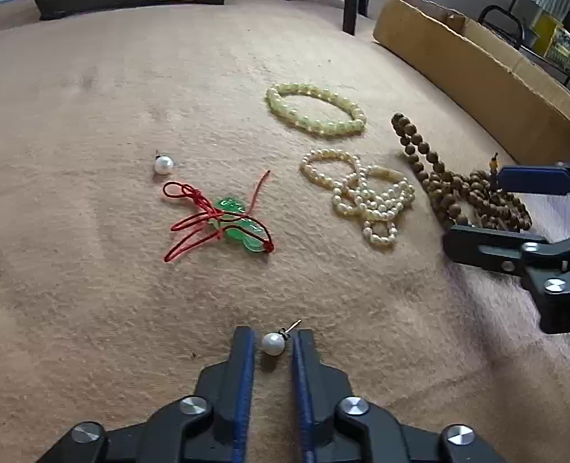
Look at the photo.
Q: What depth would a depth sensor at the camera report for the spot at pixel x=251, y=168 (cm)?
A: approx. 17 cm
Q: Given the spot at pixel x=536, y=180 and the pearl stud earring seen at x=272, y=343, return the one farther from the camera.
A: the spot at pixel x=536, y=180
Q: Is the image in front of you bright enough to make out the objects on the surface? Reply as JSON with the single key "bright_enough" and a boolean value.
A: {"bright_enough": true}
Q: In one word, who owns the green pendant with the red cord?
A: Unknown
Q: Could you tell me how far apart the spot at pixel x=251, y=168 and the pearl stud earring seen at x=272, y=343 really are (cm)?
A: approx. 9 cm
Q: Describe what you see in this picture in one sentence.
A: Dark gripper fingers are positioned around a small pearl stud on a tan surface, with another pearl stud, a green pendant on red cord, and several beaded strands lying further back.
